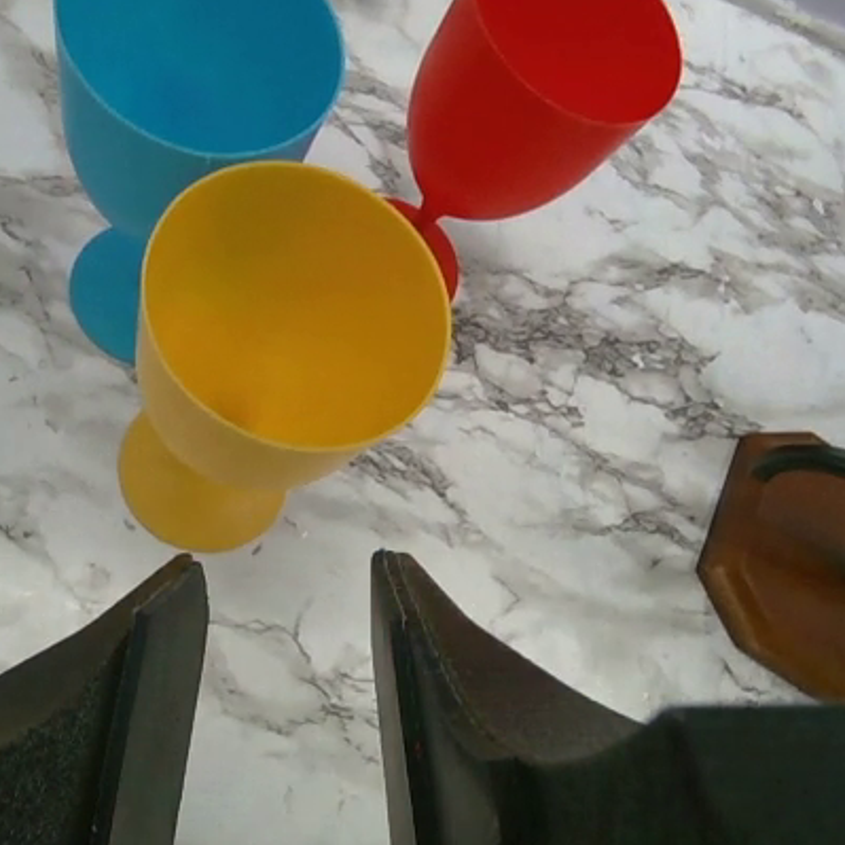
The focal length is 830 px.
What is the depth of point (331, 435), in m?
0.27
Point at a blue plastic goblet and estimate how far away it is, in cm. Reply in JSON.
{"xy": [200, 54], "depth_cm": 28.6}
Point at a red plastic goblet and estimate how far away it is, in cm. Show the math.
Pixel: (553, 58)
Opposite edges: (444, 18), (584, 176)
Size in pixels = sqrt((584 - 444)**2 + (176 - 18)**2) = 211 px
Physical size ~ 7.4 cm
Depth = focal length * physical size / size in pixels = 830 * 7.4 / 211 = 29.1 cm
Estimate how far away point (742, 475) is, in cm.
44.2
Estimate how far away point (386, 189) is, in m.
0.44
